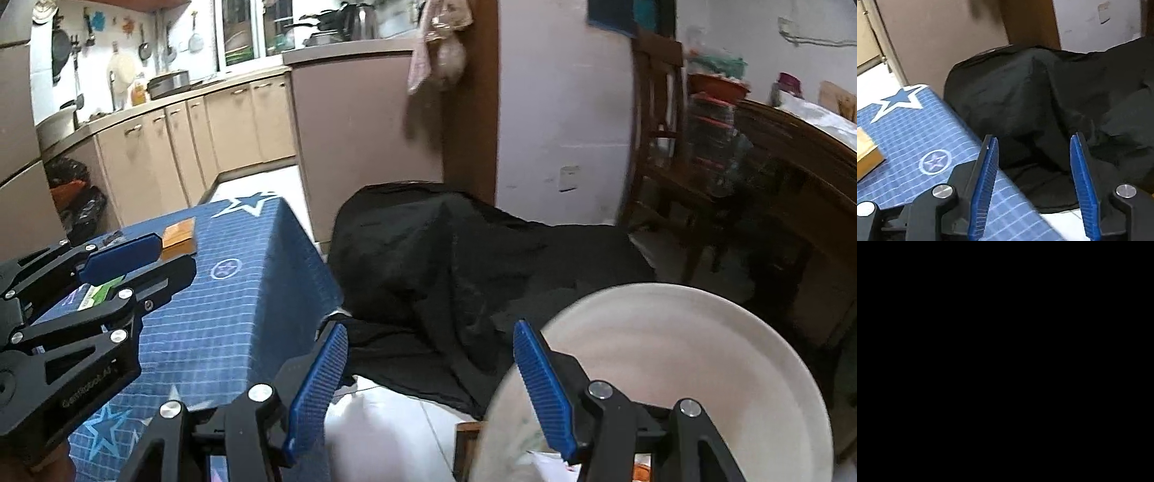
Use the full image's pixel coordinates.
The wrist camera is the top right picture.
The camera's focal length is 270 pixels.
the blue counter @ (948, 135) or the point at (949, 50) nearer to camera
The blue counter @ (948, 135) and the point at (949, 50) differ in depth, and the closer of them is the blue counter @ (948, 135).
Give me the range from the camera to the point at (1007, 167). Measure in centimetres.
Measured from the camera, the point at (1007, 167) is 87.0 centimetres away.
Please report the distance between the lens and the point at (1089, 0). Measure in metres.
In this image, the depth of the point at (1089, 0) is roughly 0.985 metres.
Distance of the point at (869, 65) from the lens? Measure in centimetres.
The point at (869, 65) is at a depth of 222.0 centimetres.
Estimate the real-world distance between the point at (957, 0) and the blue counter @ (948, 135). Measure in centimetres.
Measured in 3D, the distance from the point at (957, 0) to the blue counter @ (948, 135) is 81.3 centimetres.
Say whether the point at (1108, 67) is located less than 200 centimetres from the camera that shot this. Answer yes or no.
Yes.
